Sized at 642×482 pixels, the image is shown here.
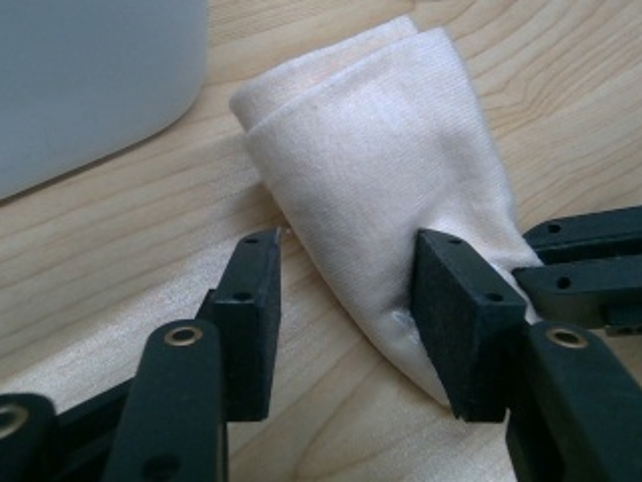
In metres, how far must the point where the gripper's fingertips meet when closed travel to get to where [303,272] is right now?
0.012

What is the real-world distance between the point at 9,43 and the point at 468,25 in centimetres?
17.4

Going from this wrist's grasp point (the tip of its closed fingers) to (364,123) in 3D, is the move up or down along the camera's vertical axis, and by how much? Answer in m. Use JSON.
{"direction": "up", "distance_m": 0.032}

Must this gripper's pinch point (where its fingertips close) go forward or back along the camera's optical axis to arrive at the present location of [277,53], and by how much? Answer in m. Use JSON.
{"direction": "forward", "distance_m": 0.045}

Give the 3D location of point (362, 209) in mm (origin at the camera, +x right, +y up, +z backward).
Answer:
(8, 6, -90)

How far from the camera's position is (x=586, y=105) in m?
0.177

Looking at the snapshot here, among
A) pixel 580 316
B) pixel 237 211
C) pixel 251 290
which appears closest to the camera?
pixel 251 290

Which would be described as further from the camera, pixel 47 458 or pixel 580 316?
pixel 580 316

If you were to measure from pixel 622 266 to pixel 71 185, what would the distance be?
140 millimetres

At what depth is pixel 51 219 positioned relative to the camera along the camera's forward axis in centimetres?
11.2

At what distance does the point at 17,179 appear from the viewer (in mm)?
106

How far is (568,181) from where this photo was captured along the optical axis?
154 millimetres

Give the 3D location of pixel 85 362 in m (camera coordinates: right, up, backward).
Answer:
(-0.054, -0.028, -0.097)

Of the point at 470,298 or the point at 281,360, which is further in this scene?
the point at 281,360

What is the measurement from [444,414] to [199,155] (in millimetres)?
98

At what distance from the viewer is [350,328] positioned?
0.113m

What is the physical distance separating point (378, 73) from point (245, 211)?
54 millimetres

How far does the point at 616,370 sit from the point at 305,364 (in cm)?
6.6

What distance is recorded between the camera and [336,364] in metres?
0.108

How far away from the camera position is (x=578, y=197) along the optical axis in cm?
15.1

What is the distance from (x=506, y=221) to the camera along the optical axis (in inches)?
3.89

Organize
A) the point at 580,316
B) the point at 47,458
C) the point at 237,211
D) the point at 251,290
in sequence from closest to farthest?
the point at 47,458 → the point at 251,290 → the point at 580,316 → the point at 237,211

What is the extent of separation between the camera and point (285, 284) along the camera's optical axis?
0.380 ft

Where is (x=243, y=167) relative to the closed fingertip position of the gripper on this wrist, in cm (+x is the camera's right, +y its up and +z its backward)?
(-2.9, 3.0, -1.8)

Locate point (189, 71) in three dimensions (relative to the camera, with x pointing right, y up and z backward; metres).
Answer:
(-0.036, 0.047, -0.119)

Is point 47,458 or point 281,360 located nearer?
point 47,458
